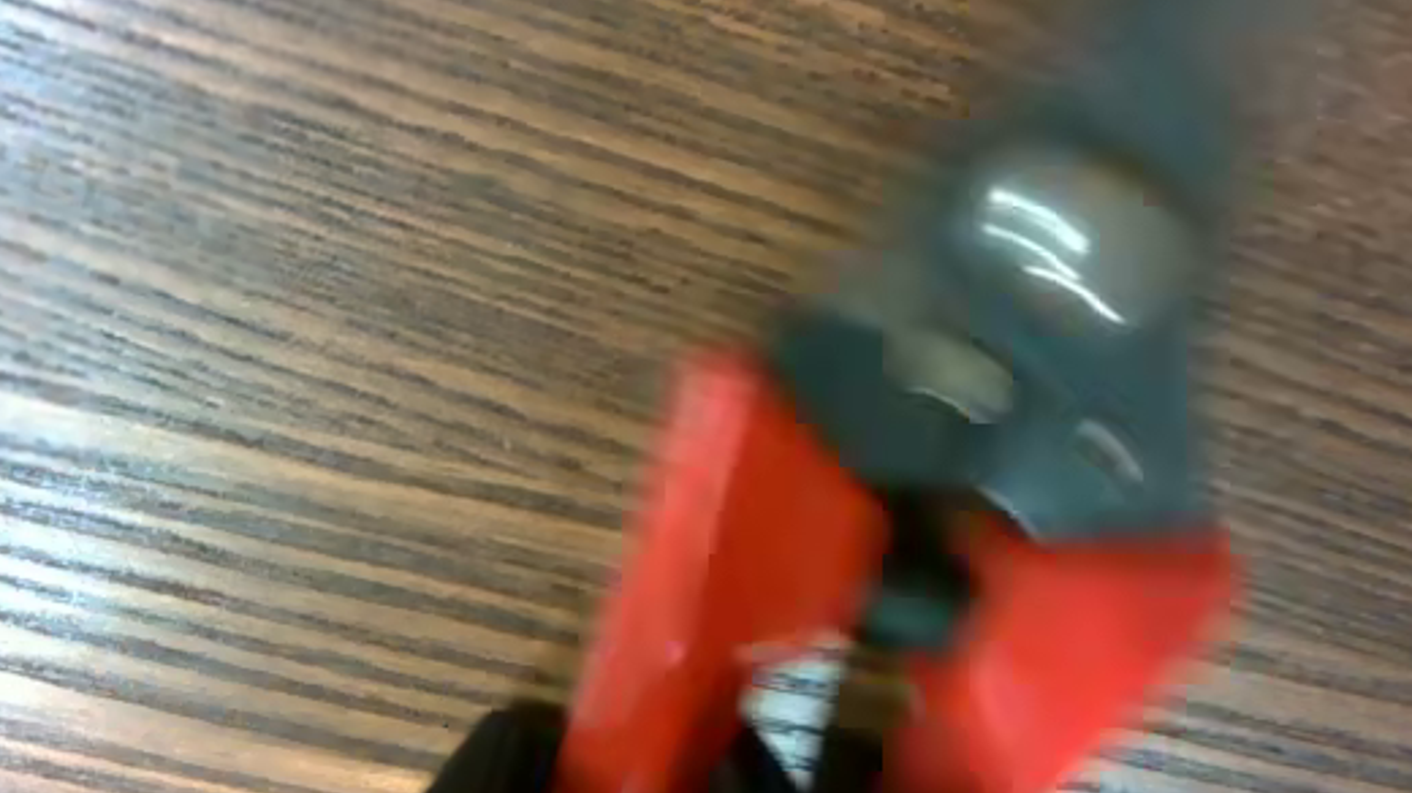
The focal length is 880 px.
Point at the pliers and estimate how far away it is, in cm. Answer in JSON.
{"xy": [927, 492], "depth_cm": 8.5}
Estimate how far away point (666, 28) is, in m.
0.077
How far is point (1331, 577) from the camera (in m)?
0.092
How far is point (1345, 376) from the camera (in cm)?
8.6
